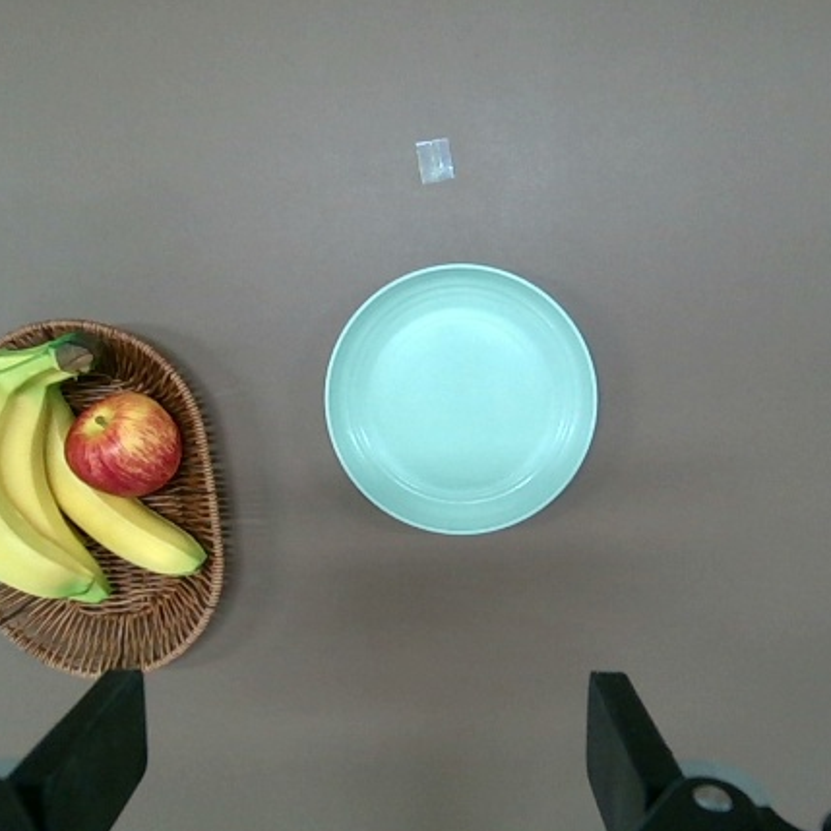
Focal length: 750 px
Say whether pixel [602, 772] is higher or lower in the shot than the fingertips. lower
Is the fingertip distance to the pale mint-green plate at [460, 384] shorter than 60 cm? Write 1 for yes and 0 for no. 1
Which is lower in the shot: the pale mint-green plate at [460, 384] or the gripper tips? the gripper tips
